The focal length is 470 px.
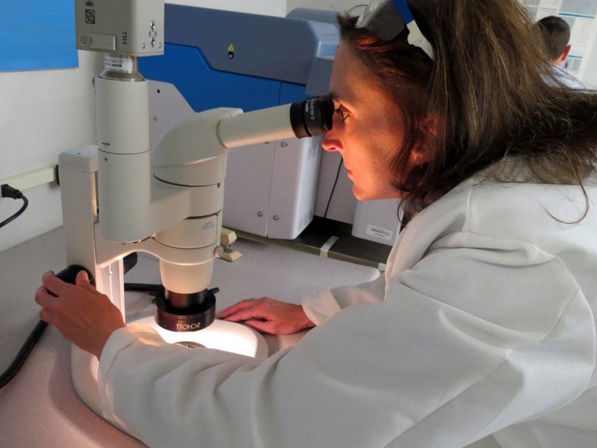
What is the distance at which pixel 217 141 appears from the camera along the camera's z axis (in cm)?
54

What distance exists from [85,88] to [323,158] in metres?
0.58

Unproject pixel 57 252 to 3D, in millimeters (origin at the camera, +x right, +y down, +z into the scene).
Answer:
(-511, 61, 1002)

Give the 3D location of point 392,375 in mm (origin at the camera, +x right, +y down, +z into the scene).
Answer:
(78, 125, 389)

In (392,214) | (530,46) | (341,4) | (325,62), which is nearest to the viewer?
(530,46)

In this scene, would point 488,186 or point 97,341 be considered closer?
point 488,186

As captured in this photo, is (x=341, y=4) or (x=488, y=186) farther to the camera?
(x=341, y=4)

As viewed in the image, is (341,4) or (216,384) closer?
(216,384)

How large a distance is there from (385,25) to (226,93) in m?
0.52

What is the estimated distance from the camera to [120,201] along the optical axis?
496mm

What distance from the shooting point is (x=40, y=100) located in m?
1.00

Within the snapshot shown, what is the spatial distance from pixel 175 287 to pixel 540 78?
0.51 m

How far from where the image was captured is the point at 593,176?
547mm

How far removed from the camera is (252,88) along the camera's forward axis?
95 centimetres

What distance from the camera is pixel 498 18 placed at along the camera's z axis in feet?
1.66

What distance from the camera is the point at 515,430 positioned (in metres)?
0.53

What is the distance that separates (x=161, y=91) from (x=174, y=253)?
1.78ft

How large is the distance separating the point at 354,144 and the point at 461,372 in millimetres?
298

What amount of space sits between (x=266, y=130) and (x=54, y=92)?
735 millimetres

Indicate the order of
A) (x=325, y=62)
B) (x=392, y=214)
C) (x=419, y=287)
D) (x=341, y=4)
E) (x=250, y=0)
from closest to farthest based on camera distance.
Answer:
(x=419, y=287)
(x=325, y=62)
(x=392, y=214)
(x=250, y=0)
(x=341, y=4)

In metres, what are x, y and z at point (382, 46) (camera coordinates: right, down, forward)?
(0.09, -0.19, 0.52)

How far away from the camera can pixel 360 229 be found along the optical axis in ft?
3.64

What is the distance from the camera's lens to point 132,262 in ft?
2.69
